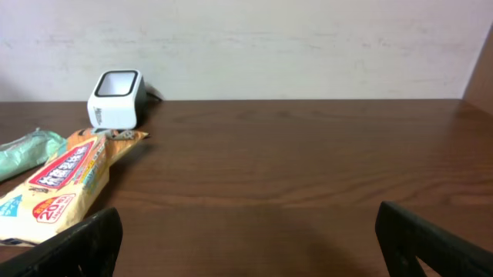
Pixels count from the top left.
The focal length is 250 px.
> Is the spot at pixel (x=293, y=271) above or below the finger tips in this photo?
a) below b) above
a
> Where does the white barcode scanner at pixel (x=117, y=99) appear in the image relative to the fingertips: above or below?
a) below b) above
b
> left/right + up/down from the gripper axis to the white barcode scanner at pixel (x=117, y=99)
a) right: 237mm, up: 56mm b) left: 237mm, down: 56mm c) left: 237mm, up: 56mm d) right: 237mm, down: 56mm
b
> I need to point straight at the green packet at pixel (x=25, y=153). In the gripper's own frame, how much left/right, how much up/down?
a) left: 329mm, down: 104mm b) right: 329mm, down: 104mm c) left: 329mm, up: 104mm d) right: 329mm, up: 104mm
a
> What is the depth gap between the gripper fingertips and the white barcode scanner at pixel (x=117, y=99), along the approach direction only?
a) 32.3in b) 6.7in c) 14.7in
c
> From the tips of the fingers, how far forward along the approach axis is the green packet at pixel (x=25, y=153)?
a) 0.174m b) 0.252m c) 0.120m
b
